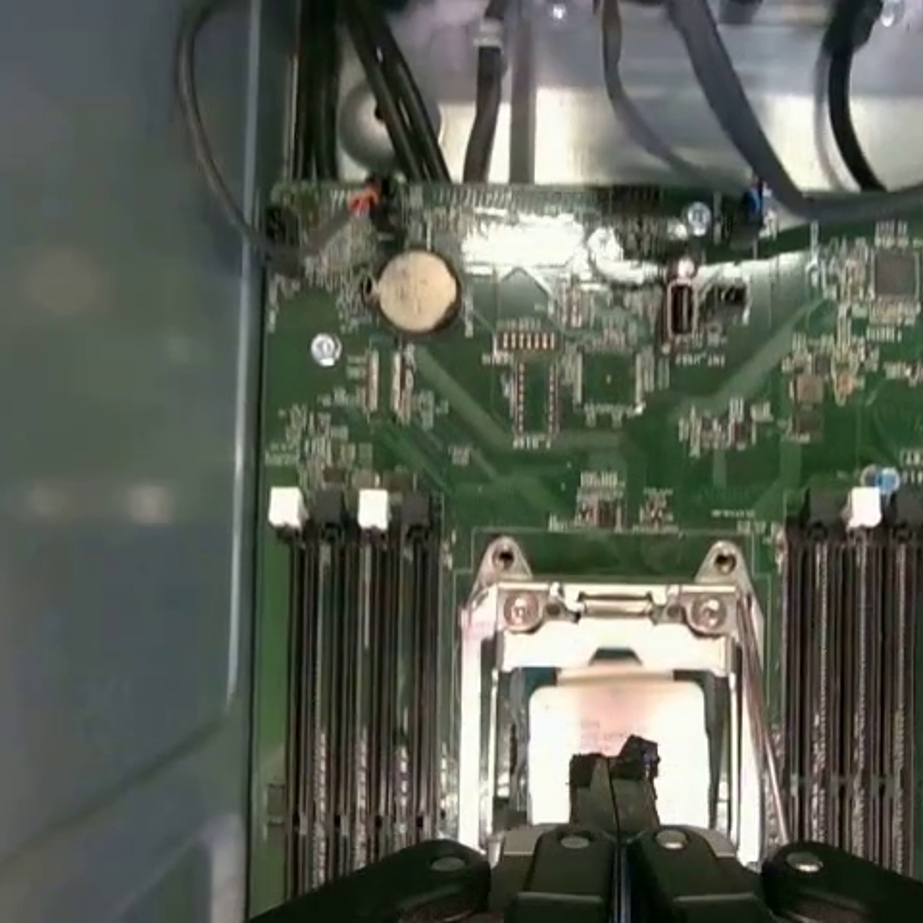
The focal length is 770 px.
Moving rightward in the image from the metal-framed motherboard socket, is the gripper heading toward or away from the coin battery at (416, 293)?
away from
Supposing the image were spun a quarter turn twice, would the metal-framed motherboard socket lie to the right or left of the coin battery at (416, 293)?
left
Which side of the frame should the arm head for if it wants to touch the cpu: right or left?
right
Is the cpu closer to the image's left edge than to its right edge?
no
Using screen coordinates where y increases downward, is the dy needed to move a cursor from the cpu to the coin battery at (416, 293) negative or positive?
negative
